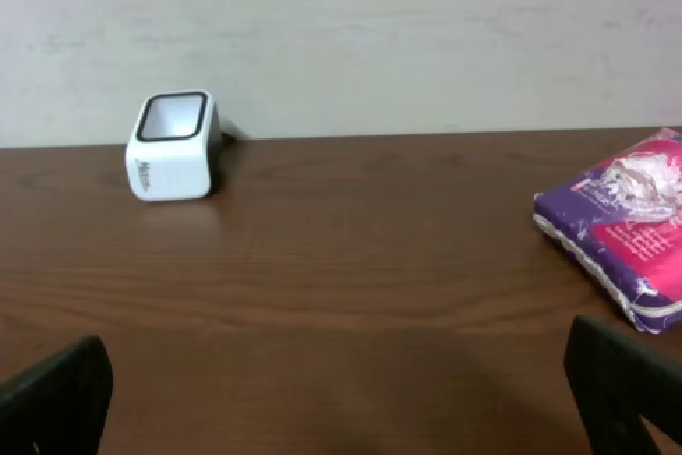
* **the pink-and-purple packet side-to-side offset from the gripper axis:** right by 21.8 centimeters
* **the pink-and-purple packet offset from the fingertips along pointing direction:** 19.4 centimeters
